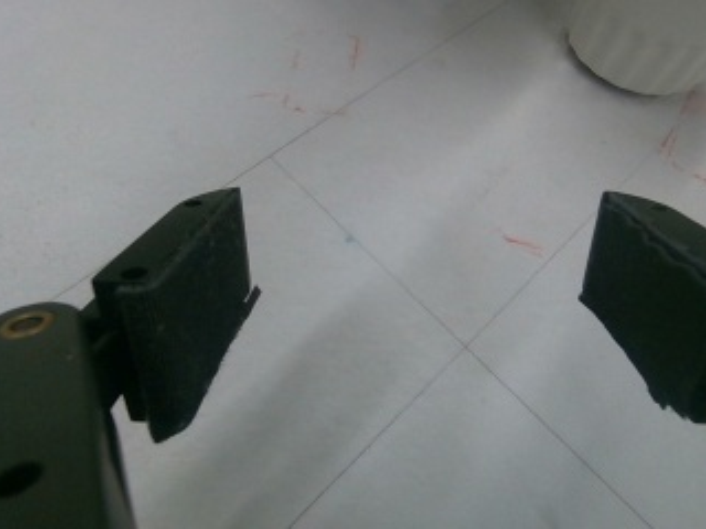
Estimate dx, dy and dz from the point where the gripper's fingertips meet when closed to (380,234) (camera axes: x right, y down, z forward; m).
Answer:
(-0.003, -0.005, 0.050)

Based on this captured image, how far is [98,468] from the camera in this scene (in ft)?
0.166

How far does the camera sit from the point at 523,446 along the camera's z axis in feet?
0.423

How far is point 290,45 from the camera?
0.192 metres

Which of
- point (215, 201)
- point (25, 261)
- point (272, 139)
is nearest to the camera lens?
point (215, 201)

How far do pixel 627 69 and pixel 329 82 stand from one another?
0.115 metres

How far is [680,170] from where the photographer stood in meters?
0.170

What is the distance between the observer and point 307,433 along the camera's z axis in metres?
0.130

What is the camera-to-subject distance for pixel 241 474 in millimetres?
125

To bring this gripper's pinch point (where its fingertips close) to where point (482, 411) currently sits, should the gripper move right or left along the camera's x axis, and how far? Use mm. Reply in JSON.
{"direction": "right", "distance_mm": 24}

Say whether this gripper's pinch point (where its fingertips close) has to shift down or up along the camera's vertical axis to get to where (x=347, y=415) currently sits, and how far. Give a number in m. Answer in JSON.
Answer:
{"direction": "down", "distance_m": 0.046}

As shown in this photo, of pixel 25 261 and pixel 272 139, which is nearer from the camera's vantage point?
pixel 25 261

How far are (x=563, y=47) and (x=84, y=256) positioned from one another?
200 mm

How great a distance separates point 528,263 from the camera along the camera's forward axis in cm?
15.4

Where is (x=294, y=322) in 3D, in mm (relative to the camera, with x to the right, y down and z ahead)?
(-17, 17, 143)

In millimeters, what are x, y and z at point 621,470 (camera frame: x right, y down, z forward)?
(74, 57, 126)

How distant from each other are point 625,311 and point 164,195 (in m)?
0.138

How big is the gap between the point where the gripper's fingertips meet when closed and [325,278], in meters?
0.048

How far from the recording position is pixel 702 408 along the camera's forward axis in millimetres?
71

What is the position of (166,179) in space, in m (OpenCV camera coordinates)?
(-0.062, -0.028, 0.163)

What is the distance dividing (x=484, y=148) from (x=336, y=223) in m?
0.063

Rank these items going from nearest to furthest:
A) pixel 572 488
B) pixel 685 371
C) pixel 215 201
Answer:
pixel 685 371
pixel 215 201
pixel 572 488

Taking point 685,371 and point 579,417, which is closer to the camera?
point 685,371

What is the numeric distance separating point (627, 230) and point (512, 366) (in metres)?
0.066

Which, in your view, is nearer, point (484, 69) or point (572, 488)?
point (572, 488)

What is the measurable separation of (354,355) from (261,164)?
7.4 cm

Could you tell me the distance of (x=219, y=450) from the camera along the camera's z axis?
0.419 ft
